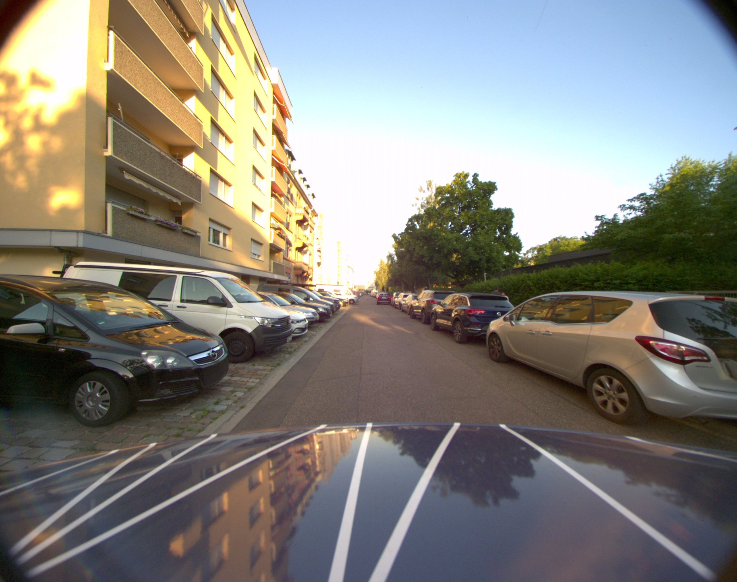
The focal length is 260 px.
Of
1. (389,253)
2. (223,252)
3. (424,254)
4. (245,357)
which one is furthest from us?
(389,253)

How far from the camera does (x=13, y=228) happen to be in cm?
775

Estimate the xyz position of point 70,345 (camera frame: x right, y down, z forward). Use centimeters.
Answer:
(-335, 57, 289)

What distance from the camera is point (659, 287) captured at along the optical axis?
8.48 m

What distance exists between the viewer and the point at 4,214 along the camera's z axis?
7.73 meters

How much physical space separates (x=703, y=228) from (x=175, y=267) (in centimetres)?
2005

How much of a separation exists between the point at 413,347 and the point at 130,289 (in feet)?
23.1

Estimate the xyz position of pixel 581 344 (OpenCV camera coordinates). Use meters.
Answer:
(2.84, 0.68, 3.48)

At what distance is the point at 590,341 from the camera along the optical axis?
339 centimetres

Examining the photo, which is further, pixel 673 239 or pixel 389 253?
pixel 389 253

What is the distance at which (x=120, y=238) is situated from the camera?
8.62 metres

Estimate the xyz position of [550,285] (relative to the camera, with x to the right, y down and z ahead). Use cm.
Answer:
(781, -35, 1123)

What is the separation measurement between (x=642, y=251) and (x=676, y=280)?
13.5ft

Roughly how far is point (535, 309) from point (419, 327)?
24.7 ft

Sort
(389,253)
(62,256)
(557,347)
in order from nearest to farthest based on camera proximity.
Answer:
(557,347) < (62,256) < (389,253)

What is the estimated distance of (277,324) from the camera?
19.6 feet

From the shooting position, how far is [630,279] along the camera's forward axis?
8500 mm

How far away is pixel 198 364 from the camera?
3.58 m

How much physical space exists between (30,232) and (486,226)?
27.7 m

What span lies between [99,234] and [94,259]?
31.1 inches

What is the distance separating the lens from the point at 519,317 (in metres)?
5.04

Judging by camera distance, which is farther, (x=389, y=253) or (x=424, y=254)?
(x=389, y=253)

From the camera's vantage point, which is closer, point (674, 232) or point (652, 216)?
point (674, 232)
